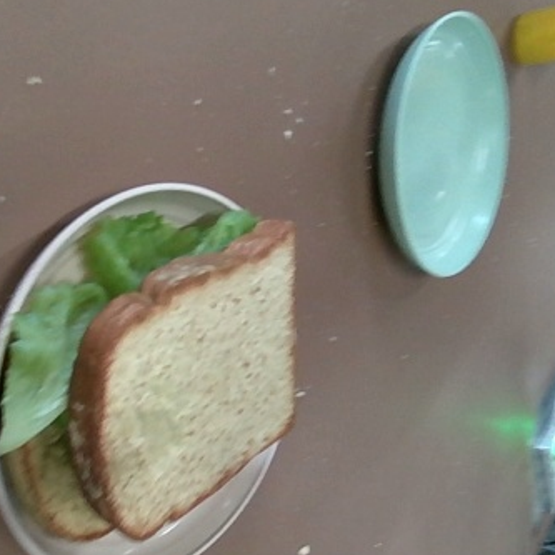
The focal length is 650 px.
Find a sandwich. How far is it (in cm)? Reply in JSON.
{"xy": [150, 367], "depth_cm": 25.0}
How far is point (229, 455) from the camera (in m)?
0.310
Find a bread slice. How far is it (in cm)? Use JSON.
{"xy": [184, 364], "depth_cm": 26.6}
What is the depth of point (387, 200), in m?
0.462
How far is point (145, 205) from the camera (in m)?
0.304
